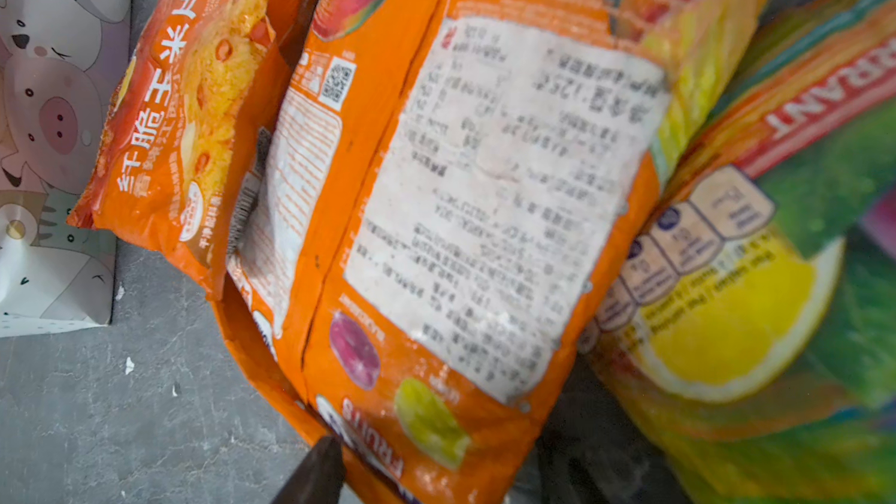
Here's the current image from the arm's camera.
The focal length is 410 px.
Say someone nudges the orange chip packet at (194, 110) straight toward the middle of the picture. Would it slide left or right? right
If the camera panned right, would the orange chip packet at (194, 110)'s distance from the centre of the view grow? yes
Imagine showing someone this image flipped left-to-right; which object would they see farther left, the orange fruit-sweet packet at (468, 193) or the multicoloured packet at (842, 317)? the multicoloured packet
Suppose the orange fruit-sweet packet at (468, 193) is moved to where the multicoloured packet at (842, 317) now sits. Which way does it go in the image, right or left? right
